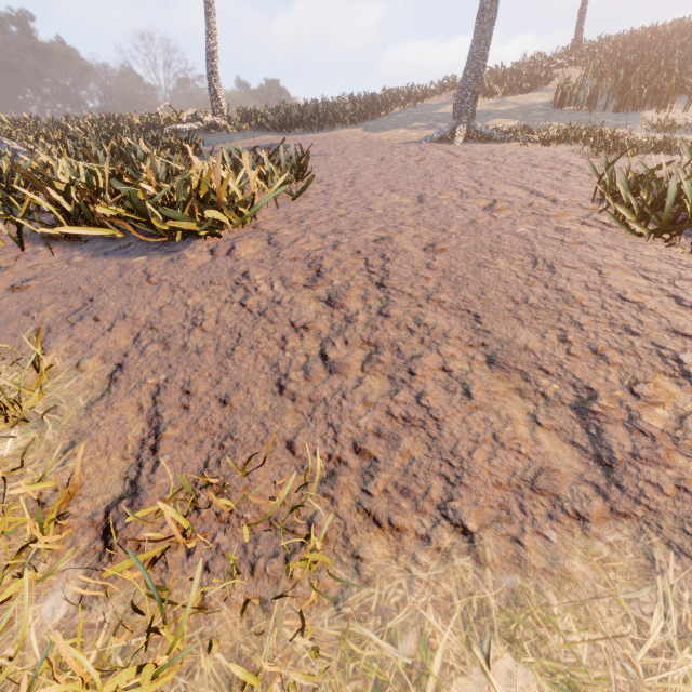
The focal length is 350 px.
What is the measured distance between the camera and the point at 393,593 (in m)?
1.70

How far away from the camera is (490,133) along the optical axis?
1093 cm

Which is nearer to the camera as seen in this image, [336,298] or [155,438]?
[155,438]

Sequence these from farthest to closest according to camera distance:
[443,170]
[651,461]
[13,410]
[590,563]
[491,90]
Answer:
[491,90] > [443,170] > [13,410] > [651,461] > [590,563]

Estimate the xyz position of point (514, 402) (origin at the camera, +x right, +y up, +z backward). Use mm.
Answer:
(1200, -405, -2469)

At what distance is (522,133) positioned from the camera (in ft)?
39.1

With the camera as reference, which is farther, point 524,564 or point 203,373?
point 203,373

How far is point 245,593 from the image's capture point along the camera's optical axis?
1.75 meters

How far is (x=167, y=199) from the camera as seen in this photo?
4.79m

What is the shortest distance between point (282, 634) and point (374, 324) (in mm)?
2319

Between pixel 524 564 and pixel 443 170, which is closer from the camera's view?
pixel 524 564

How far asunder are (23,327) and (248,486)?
3284mm

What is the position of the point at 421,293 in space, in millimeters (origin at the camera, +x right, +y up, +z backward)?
(766, 534, -3525)

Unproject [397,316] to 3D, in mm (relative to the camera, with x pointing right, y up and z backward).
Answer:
(491, 284, -3305)

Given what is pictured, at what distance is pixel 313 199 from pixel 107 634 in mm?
6382

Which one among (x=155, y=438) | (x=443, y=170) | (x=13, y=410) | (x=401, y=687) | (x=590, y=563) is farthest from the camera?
(x=443, y=170)

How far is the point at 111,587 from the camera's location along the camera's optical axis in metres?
1.80

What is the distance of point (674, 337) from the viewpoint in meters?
2.73

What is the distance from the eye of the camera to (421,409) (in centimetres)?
252

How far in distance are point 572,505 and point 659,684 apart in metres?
0.72

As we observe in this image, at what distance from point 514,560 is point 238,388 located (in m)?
2.17

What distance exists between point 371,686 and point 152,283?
414 cm

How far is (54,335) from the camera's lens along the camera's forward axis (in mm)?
3498
